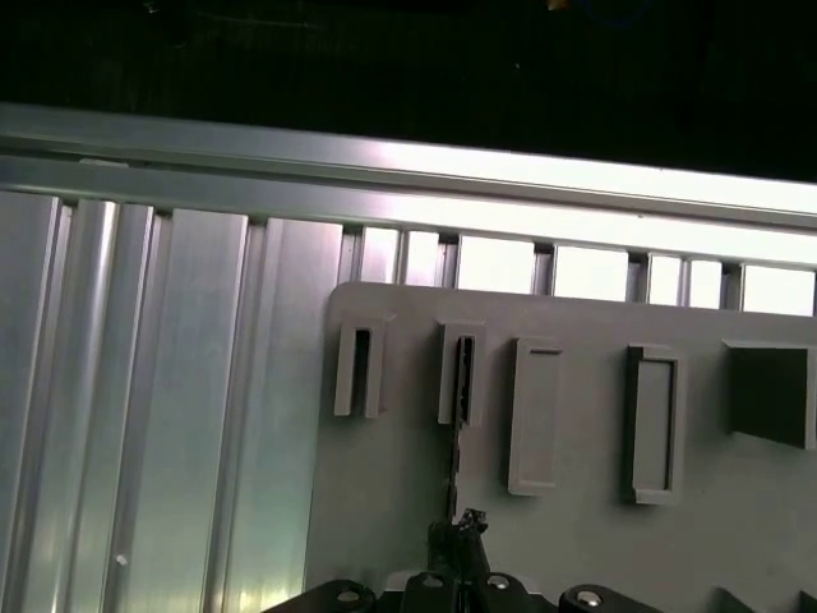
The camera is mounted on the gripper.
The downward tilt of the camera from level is 87 deg.
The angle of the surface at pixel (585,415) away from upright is 90 deg.
